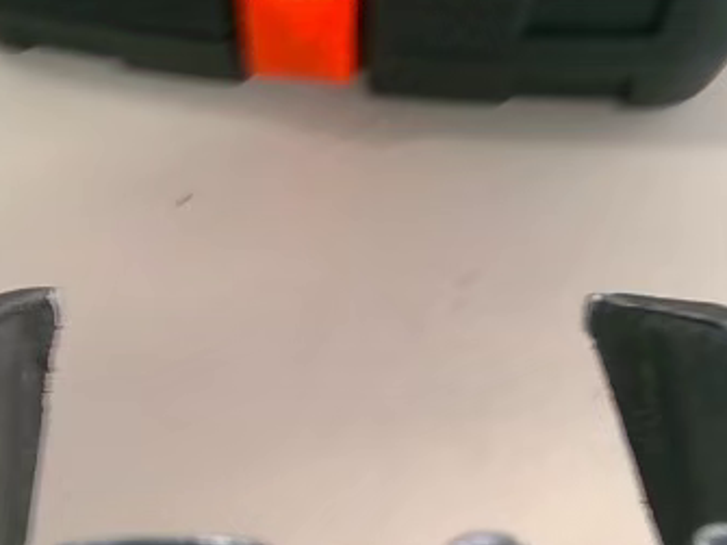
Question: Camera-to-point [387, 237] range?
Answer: Approximately 24 centimetres.

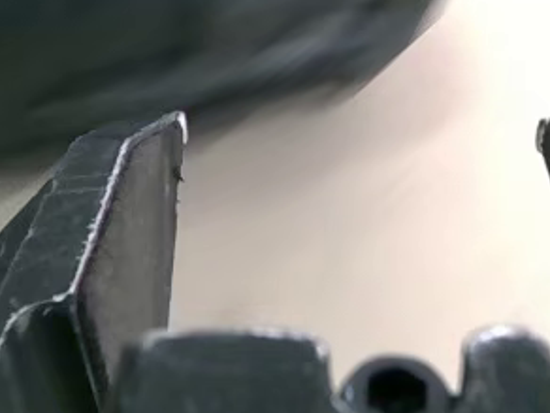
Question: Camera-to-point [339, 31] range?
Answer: Approximately 18 centimetres.

